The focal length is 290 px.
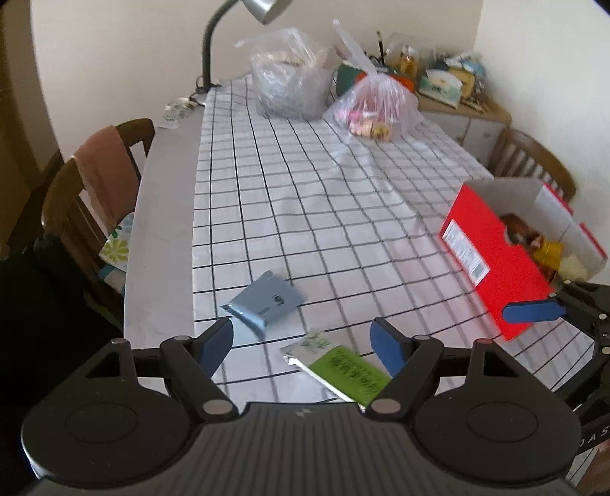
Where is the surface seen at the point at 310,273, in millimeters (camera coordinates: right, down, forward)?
(6, 32, 360)

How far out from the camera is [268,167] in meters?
0.51

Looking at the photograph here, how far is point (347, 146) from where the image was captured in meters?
0.57

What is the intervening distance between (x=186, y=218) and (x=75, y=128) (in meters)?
0.84

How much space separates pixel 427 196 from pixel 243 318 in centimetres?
40.2

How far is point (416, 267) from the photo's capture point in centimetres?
38.0

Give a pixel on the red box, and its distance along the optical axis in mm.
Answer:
(493, 259), 321 mm

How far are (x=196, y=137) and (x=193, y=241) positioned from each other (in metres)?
0.34

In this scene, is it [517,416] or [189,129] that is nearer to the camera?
[517,416]

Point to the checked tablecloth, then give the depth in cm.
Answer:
(325, 198), 46.3 cm

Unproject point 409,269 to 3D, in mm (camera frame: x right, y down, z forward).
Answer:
(144, 29, 378)

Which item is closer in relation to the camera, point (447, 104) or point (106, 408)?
point (106, 408)

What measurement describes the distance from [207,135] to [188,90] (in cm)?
41.9

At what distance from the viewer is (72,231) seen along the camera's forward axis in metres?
0.48

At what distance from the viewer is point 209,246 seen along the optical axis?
37.6cm

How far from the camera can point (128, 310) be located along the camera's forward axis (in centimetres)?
29.8

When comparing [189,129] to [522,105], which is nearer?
[189,129]

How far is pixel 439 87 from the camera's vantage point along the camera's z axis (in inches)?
34.23

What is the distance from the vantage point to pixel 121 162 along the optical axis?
61.3 centimetres
